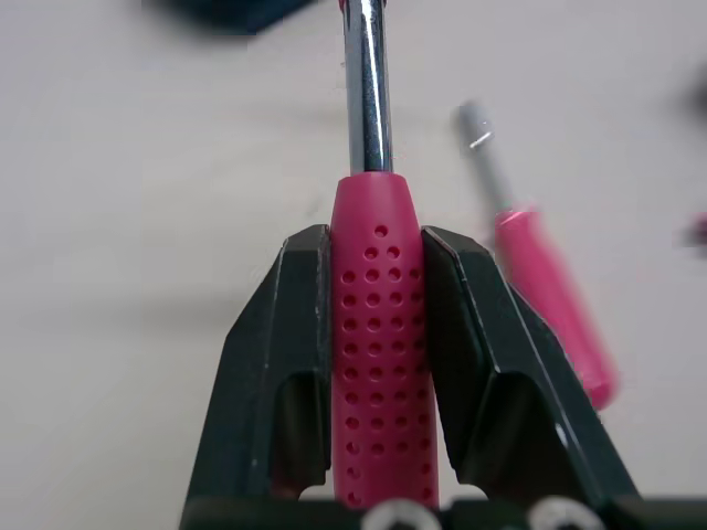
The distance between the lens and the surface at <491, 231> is 19.8 cm.
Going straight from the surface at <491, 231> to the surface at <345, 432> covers 14.0 cm.
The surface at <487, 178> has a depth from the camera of 21.7 cm.
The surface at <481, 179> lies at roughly 21.7 cm from the camera.
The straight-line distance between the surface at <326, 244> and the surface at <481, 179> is 15.6 cm.
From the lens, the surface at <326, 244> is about 8.2 cm away.
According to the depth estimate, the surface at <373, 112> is 9.1 cm from the camera.
